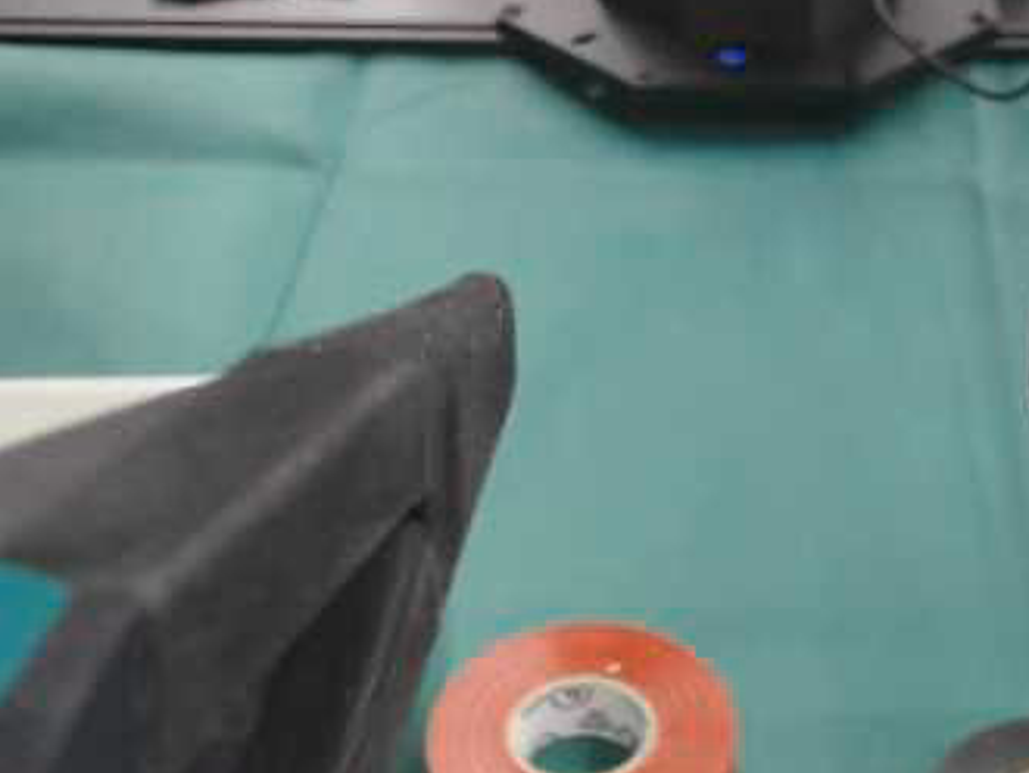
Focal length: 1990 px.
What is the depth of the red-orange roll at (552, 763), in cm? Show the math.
True size ≈ 7.2 cm
Edges: (428, 763), (734, 763)
Apparent size = 734 - 428 = 306 px
Distance from the camera = focal length · true size / apparent size = 1990 · 7.2 / 306 = 46.8 cm
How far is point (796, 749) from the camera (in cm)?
49.9
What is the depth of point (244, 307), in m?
0.66
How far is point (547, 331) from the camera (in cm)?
65.6
